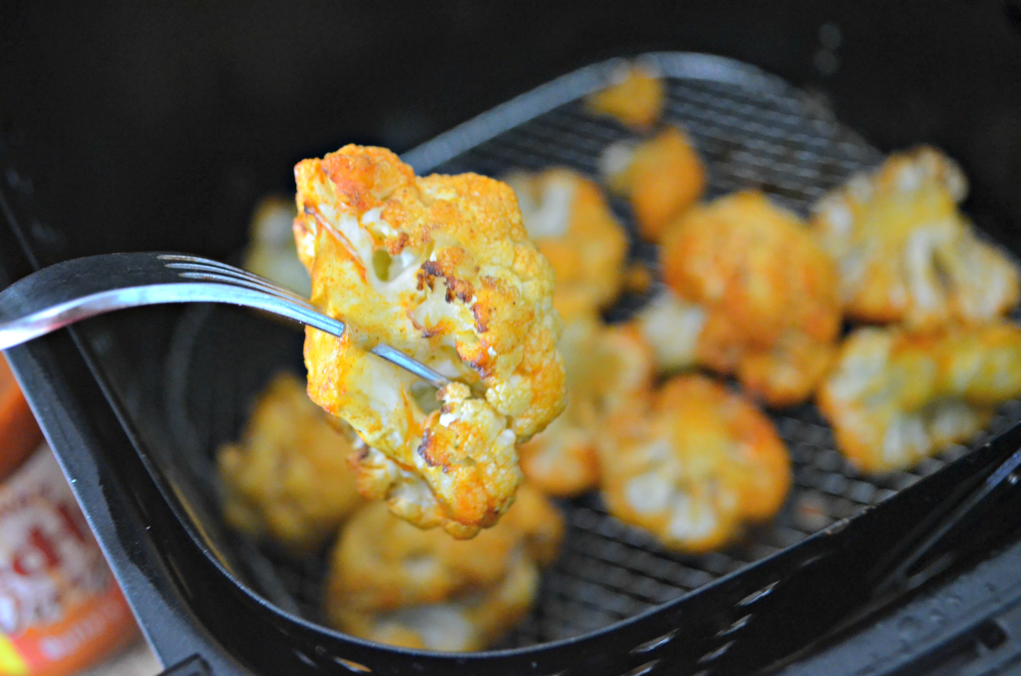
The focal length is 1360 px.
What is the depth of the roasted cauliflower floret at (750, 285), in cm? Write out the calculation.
Edges: (758, 191), (760, 400)
True size ≈ 4.7 cm
Size in the image = √((760 − 758)² + (400 − 191)²) = 209 px
Distance from the camera = focal length × true size / size in the image = 1360 × 4.7 / 209 = 30.6 cm
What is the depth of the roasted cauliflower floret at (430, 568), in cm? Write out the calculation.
Edges: (326, 584), (555, 558)
True size ≈ 4.6 cm
Size in the image = √((555 − 326)² + (584 − 558)²) = 230 px
Distance from the camera = focal length × true size / size in the image = 1360 × 4.6 / 230 = 27.2 cm
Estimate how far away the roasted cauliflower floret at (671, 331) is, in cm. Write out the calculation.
Edges: (670, 290), (670, 372)
True size ≈ 1.9 cm
Size in the image = 372 − 290 = 82 px
Distance from the camera = focal length × true size / size in the image = 1360 × 1.9 / 82 = 31.5 cm
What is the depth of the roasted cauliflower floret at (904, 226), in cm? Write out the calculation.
Edges: (892, 154), (987, 321)
True size ≈ 4.4 cm
Size in the image = √((987 − 892)² + (321 − 154)²) = 192 px
Distance from the camera = focal length × true size / size in the image = 1360 × 4.4 / 192 = 31.2 cm
